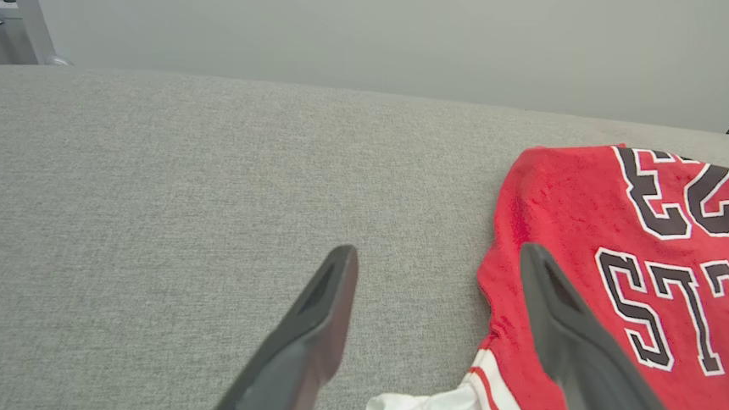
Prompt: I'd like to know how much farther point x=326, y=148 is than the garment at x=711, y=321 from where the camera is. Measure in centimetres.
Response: 12.0 cm.

